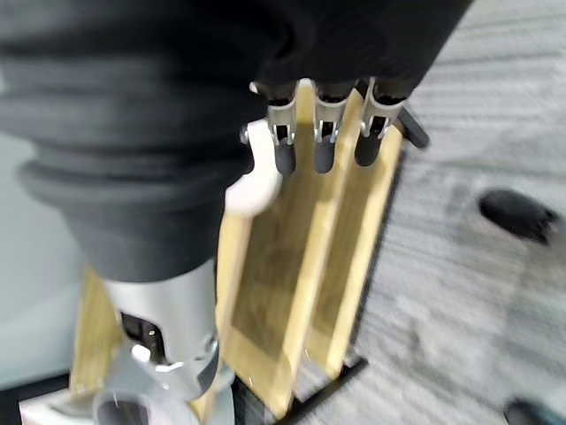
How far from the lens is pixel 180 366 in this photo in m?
0.086

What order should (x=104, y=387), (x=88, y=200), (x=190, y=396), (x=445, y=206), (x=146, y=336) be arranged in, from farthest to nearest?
1. (x=445, y=206)
2. (x=104, y=387)
3. (x=190, y=396)
4. (x=146, y=336)
5. (x=88, y=200)

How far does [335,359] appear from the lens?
1.907 feet

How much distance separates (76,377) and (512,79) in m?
0.849

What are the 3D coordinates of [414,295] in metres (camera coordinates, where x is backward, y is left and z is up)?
(-0.580, -0.298, -0.144)

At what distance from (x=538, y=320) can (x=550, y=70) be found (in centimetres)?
41.8

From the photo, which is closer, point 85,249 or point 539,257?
point 85,249

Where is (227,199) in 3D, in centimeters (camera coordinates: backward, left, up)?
(-28.5, 4.5, 2.8)

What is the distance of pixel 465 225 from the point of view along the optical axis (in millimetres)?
529

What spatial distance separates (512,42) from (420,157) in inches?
9.40

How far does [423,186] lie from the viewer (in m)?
0.580

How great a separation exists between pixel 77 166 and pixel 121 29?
2.4 cm

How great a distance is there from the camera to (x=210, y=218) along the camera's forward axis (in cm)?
6.5

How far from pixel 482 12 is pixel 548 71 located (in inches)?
6.79

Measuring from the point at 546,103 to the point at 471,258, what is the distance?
28.7 cm

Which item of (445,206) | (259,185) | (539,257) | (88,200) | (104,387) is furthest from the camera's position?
(445,206)

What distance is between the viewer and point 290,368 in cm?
43.2

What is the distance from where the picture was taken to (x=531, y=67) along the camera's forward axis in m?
0.470

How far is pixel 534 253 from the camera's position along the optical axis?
0.462 m

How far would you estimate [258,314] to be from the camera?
0.477m

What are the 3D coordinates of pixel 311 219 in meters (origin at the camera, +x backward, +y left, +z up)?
(-0.422, -0.062, 0.011)
